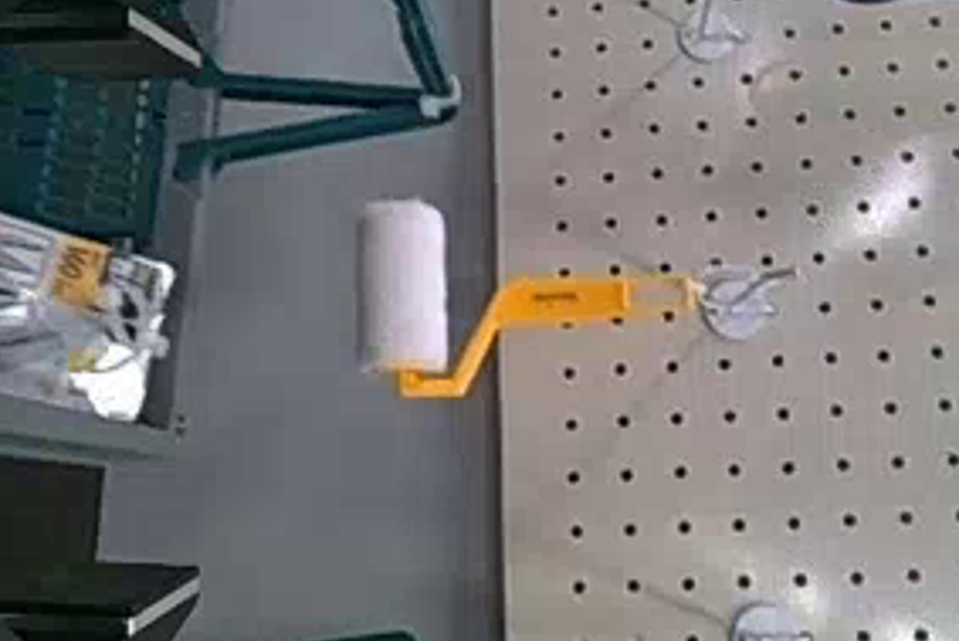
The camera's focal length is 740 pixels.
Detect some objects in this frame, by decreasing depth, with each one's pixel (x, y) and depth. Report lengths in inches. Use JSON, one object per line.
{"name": "white pegboard hook", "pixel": [737, 303], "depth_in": 16.2}
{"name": "yellow paint roller", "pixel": [401, 242], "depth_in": 13.0}

